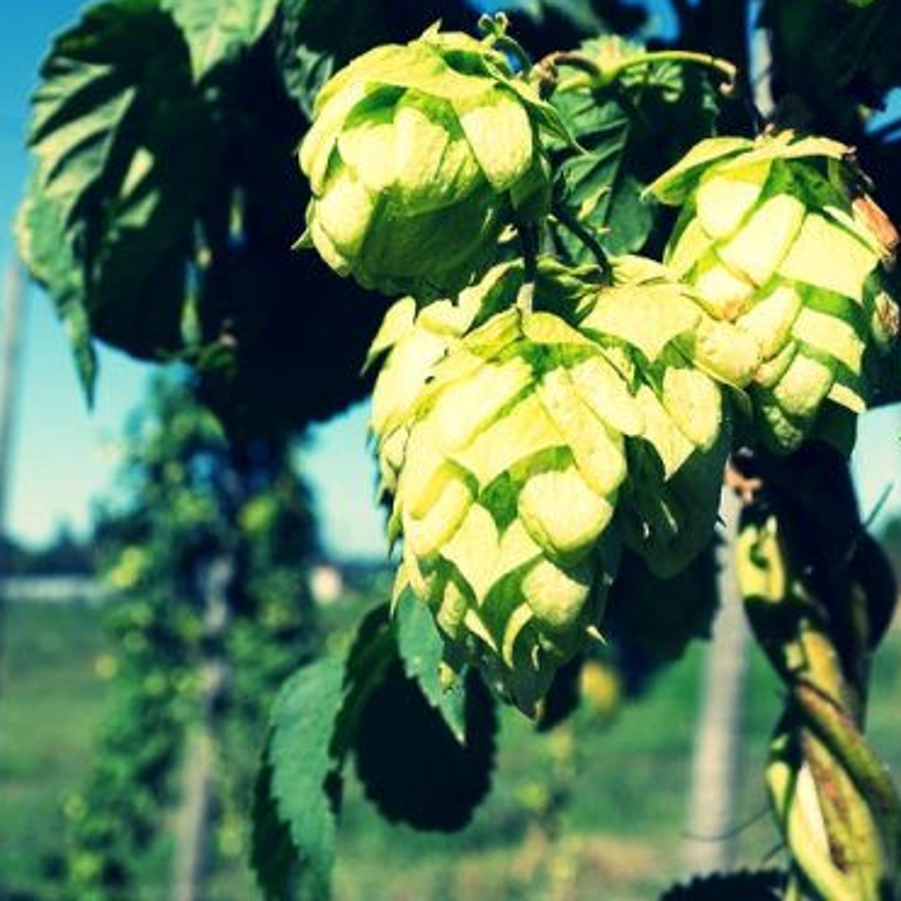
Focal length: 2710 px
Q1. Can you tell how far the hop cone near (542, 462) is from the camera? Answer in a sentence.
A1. That's 339 mm.

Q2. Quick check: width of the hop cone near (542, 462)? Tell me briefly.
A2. 45 mm wide.

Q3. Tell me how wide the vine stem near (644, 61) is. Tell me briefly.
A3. Looks like 2 mm.

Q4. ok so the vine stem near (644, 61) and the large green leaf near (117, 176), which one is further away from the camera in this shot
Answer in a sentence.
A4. The more distant is the large green leaf.

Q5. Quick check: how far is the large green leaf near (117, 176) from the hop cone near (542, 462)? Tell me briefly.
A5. 189 mm or so.

